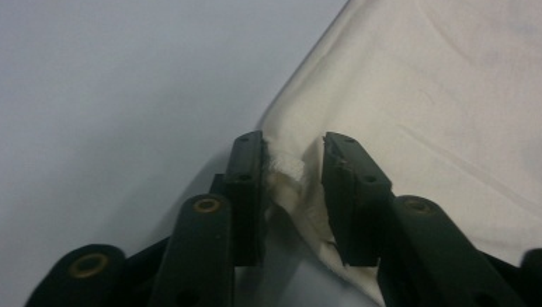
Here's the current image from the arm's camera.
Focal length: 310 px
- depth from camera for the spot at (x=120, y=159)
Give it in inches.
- Roughly 4.1 inches.
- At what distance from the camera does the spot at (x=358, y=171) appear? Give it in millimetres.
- Roughly 77 millimetres.
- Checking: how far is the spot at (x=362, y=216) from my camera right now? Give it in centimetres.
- Roughly 7.3 centimetres.
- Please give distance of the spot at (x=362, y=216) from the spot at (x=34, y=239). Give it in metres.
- Roughly 0.098 metres.
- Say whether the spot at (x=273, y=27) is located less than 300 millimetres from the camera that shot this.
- Yes.
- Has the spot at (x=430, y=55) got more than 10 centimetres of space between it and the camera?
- Yes.
